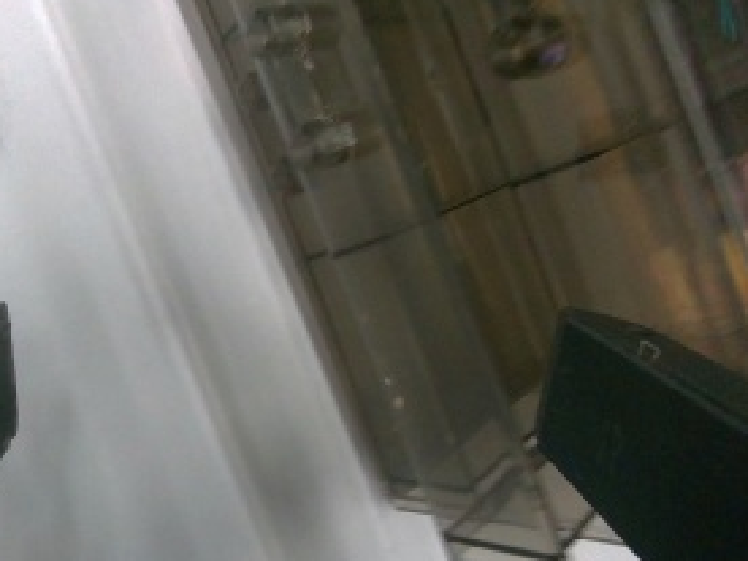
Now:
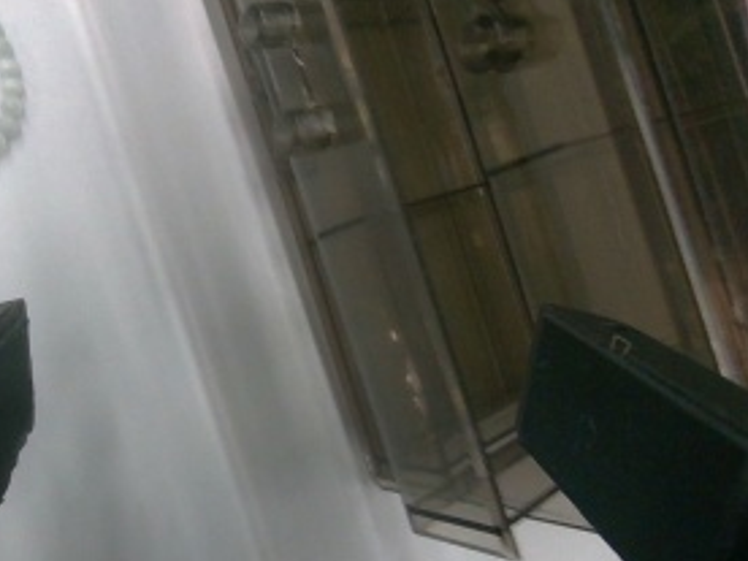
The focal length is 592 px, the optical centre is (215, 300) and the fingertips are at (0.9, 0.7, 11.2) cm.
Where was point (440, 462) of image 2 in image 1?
[465, 478]
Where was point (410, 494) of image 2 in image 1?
[445, 519]
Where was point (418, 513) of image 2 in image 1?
[455, 540]
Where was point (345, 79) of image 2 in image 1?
[359, 88]
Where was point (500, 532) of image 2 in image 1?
[555, 558]
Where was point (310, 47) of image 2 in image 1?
[319, 53]
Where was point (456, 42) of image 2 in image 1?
[484, 45]
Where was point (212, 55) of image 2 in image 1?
[191, 60]
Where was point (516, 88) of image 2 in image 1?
[539, 92]
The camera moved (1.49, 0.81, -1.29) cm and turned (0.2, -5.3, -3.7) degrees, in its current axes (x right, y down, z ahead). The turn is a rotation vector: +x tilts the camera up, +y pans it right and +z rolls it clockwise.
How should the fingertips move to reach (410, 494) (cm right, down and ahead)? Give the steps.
Same point in image 1: (445, 519)
Lens distortion: small
Corrected for the turn = (445, 519) rotated by (-0.2, 5.3, 3.7) degrees = (495, 547)
Disparity in x = 495 - 410 = 85 px
Pixels from centre = 495 - 215 = 280 px
Depth = (focal length × move right - pixels from centre × move ahead) / disparity = (592 × 1.49 - 280 × (-1.29)) / 85 = (882.08 - (-361.2)) / 85 = 1243.28 / 85 = 14.6 cm
Right of the camera = (x - centre x) × depth / focal length = (410 - 215) × 14.6 / 592 = 4.8 cm
Down from the camera = (y - centre y) × depth / focal length = (494 - 300) × 14.6 / 592 = 4.8 cm
Offset = (right, down, depth) - fingertips = (4.8, 4.8, 14.6) - (0.9, 0.7, 11.2) = (3.9, 4.1, 3.4) cm
Would the fingertips close on that exact spot? no
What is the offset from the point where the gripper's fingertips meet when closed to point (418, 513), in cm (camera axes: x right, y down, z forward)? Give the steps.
Same point in image 1: (455, 540)
Lens distortion: small
Corrected for the turn = (455, 540) rotated by (-0.2, 5.3, 3.7) degrees = (505, 570)
Disparity in x = 505 - 418 = 87 px
Pixels from centre = 505 - 215 = 290 px
Depth = (focal length × move right - pixels from centre × move ahead) / disparity = (592 × 1.49 - 290 × (-1.29)) / 87 = (882.08 - (-374.1)) / 87 = 1256.18 / 87 = 14.4 cm
Right of the camera = (x - centre x) × depth / focal length = (418 - 215) × 14.4 / 592 = 4.9 cm
Down from the camera = (y - centre y) × depth / focal length = (513 - 300) × 14.4 / 592 = 5.2 cm
Offset = (right, down, depth) - fingertips = (4.9, 5.2, 14.4) - (0.9, 0.7, 11.2) = (4.0, 4.5, 3.2) cm
Would the fingertips close on that exact spot? no
